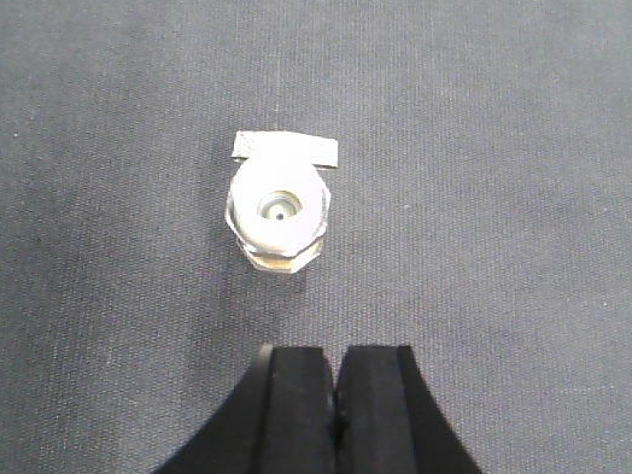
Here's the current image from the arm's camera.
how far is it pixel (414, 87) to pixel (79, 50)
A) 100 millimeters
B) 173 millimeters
B

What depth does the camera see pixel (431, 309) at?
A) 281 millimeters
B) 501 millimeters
A

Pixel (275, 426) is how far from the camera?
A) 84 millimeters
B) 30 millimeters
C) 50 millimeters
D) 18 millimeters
A

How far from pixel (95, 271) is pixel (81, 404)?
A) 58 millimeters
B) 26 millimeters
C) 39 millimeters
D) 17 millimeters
A

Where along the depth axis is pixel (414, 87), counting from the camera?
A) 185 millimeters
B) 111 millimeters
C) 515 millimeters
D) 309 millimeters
D

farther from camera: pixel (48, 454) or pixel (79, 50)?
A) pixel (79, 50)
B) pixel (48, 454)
A

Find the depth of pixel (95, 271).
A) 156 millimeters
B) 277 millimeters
B

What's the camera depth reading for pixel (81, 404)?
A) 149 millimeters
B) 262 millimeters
B

